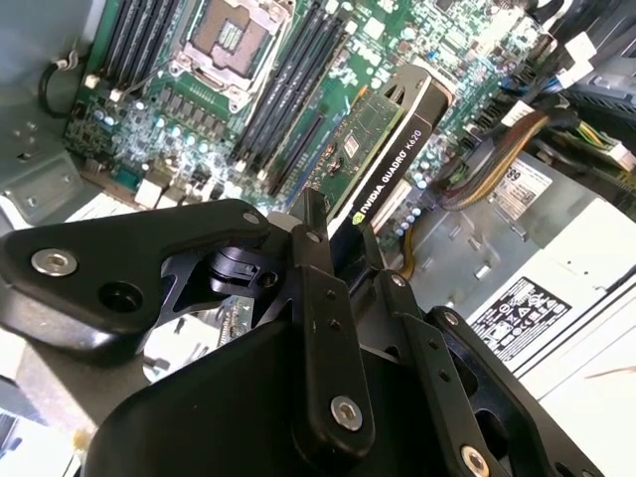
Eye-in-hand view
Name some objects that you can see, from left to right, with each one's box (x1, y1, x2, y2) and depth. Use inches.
green motherboard: [66, 0, 541, 213]; 13.2 in
white cable connector: [501, 100, 535, 127]; 11.7 in

